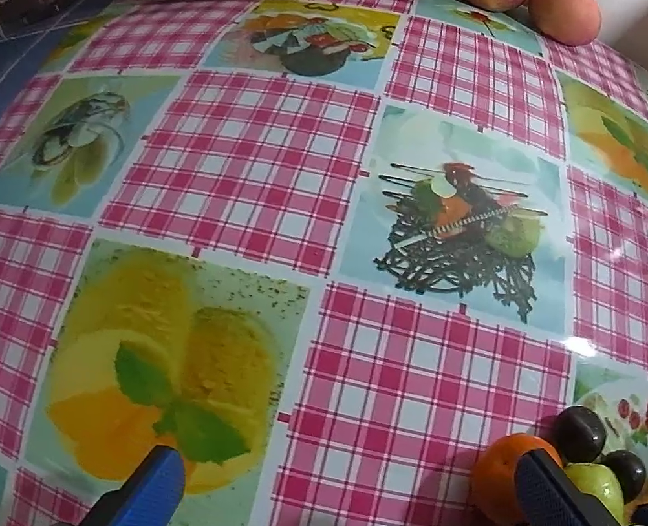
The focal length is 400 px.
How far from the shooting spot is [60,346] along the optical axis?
0.497 ft

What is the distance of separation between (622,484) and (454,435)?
0.272 feet

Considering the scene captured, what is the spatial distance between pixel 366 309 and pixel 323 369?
0.031 meters

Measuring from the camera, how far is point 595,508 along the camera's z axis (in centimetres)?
6.2

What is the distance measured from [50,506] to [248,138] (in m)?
0.204

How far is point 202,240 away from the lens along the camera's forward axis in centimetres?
17.5

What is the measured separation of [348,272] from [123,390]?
109 mm

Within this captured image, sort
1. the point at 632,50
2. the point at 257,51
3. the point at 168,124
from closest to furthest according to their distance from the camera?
the point at 168,124, the point at 257,51, the point at 632,50

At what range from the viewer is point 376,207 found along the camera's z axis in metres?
0.187

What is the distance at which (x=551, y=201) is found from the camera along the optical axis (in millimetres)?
197

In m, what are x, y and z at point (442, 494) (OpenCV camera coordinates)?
(0.047, 0.090, 0.132)

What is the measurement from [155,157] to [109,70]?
0.365 ft

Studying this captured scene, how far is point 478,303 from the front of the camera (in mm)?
168

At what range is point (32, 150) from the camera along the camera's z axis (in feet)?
0.668

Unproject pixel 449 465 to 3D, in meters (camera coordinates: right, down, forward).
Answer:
(0.050, 0.079, 0.137)

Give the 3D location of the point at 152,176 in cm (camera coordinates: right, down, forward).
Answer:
(-8.9, -4.8, 19.2)

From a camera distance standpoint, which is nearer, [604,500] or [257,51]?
[604,500]

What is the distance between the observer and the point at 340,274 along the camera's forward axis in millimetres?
171

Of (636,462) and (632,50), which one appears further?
(632,50)

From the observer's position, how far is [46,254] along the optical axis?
171mm

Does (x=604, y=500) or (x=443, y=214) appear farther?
(x=443, y=214)

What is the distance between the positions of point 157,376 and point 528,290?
171 millimetres

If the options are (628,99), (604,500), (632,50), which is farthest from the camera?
(632,50)
